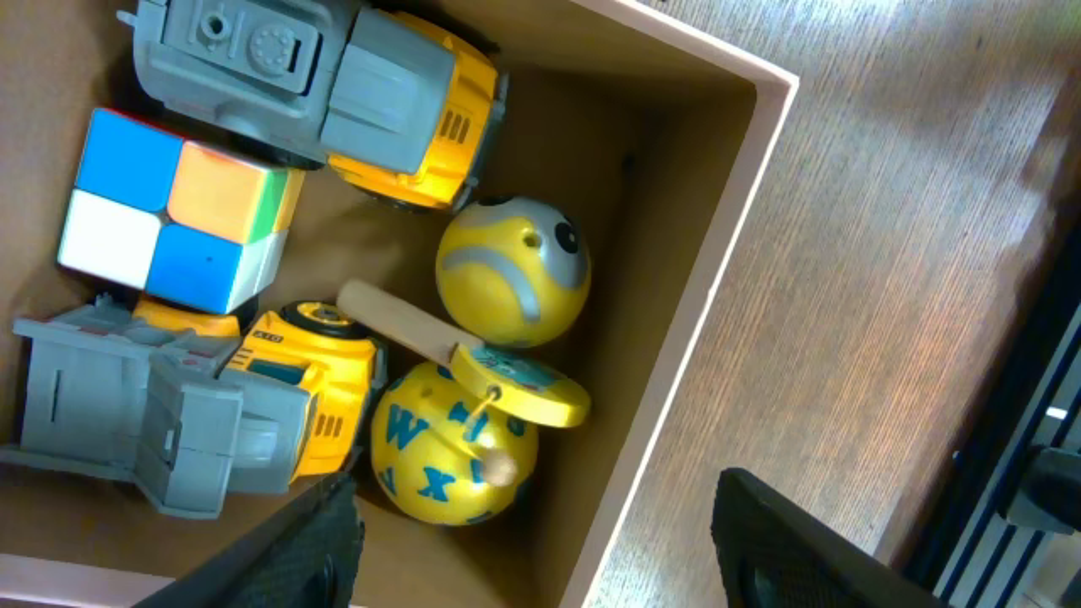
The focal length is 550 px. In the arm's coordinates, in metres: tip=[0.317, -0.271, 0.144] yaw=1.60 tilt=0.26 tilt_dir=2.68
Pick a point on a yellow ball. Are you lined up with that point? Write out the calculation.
Yellow ball: pixel (433, 466)
Spot straight below the gripper: (505, 338)
Error right in the picture ≈ -0.025 m
Error up in the picture ≈ -0.042 m
Picture right, in the arm's axes = (cos(yaw), sin(yaw)) = (cos(1.60), sin(1.60)) = (-0.029, 1.000)
Picture up, in the arm's axes = (-sin(yaw), cos(yaw)) = (-1.000, -0.029)
Move = error right · picture right + error up · picture up = -0.025 · (-0.029, 1.000) + (-0.042) · (-1.000, -0.029) = (0.043, -0.024) m
New position = tip + move = (0.317, -0.271) + (0.043, -0.024) = (0.360, -0.295) m
Distance to move = √(0.043² + (-0.024)²) = 0.049 m
Lined up (within 0.02 m)? 0.049 ≥ 0.02, so no
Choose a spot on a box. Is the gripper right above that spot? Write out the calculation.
Box: pixel (598, 76)
Spot straight below the gripper: (505, 338)
Error right in the picture ≈ 0.034 m
Error up in the picture ≈ 0.089 m
Picture right, in the arm's axes = (cos(yaw), sin(yaw)) = (cos(1.60), sin(1.60)) = (-0.029, 1.000)
Picture up, in the arm's axes = (-sin(yaw), cos(yaw)) = (-1.000, -0.029)
Move = error right · picture right + error up · picture up = 0.034 · (-0.029, 1.000) + 0.089 · (-1.000, -0.029) = (-0.090, 0.031) m
New position = tip + move = (0.317, -0.271) + (-0.090, 0.031) = (0.227, -0.240) m
Distance to move = √((-0.090)² + 0.031²) = 0.095 m
Lined up (within 0.02 m)? 0.095 ≥ 0.02, so no
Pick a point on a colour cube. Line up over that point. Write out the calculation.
Colour cube: pixel (181, 208)
Spot straight below the gripper: (505, 338)
Error right in the picture ≈ -0.099 m
Error up in the picture ≈ 0.044 m
Picture right, in the arm's axes = (cos(yaw), sin(yaw)) = (cos(1.60), sin(1.60)) = (-0.029, 1.000)
Picture up, in the arm's axes = (-sin(yaw), cos(yaw)) = (-1.000, -0.029)
Move = error right · picture right + error up · picture up = -0.099 · (-0.029, 1.000) + 0.044 · (-1.000, -0.029) = (-0.041, -0.100) m
New position = tip + move = (0.317, -0.271) + (-0.041, -0.100) = (0.276, -0.371) m
Distance to move = √((-0.041)² + (-0.100)²) = 0.108 m
Lined up already (within 0.02 m)? 0.108 ≥ 0.02, so no
